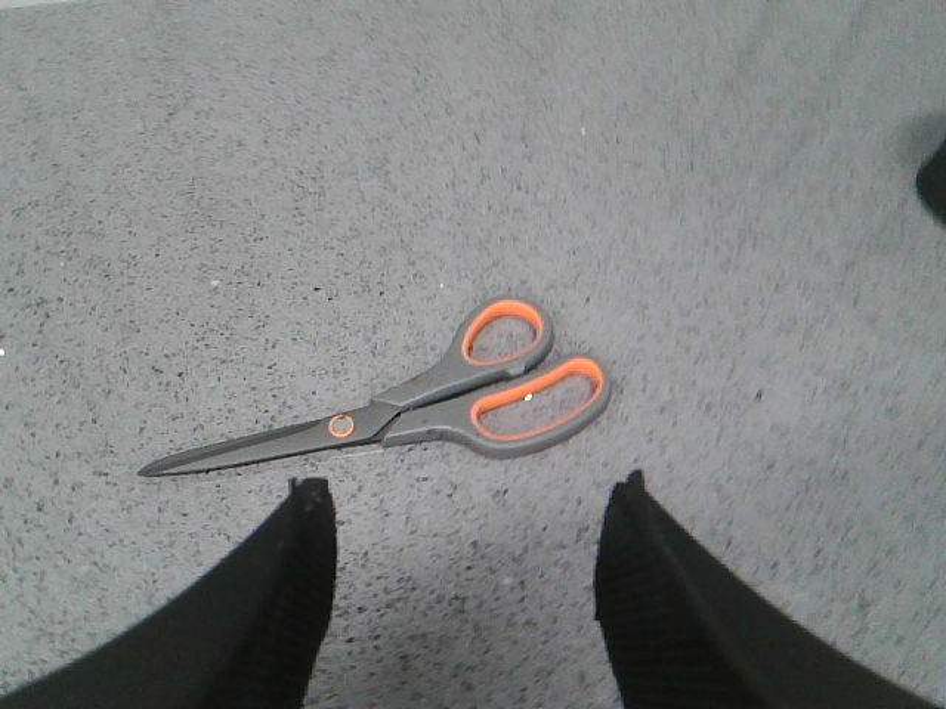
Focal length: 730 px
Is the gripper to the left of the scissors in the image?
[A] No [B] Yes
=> [A]
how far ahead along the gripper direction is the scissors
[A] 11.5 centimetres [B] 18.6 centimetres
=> [B]
